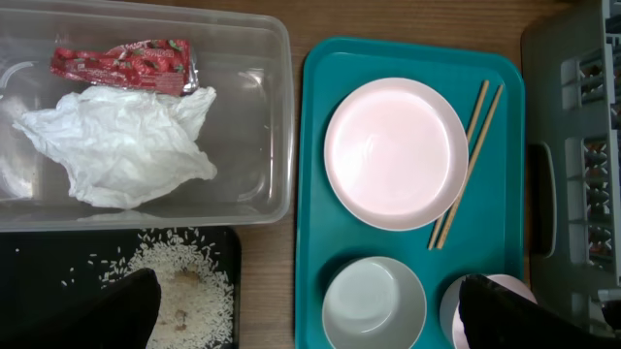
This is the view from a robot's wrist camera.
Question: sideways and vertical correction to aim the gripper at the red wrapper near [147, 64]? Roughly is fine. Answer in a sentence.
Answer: Lining up the fingers on the red wrapper means moving them 167 mm left and 33 mm up.

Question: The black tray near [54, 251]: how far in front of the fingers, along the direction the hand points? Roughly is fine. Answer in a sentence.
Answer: To be level with the black tray, the gripper must still advance 194 mm.

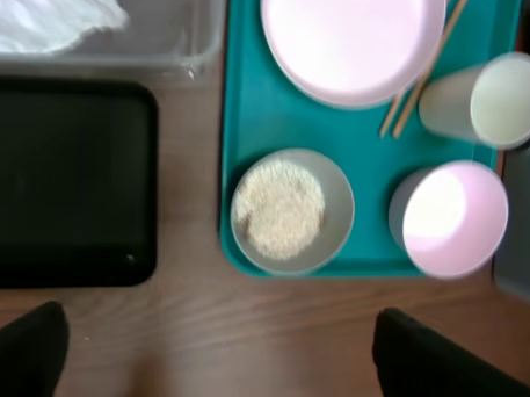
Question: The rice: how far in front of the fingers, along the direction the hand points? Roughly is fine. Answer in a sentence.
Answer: To be level with the rice, the gripper must still advance 273 mm.

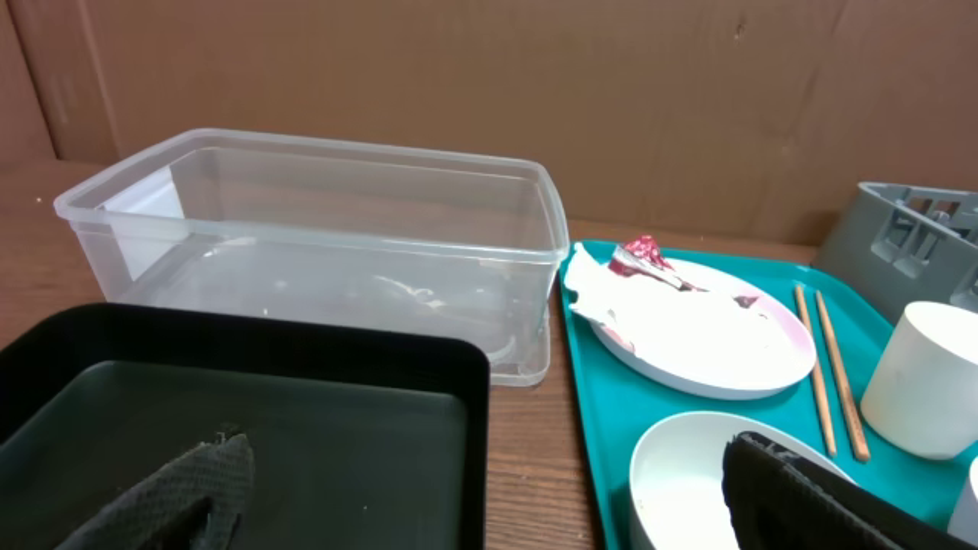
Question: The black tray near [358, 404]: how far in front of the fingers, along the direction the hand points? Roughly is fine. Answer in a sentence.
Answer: To be level with the black tray, the gripper must still advance 178 mm.

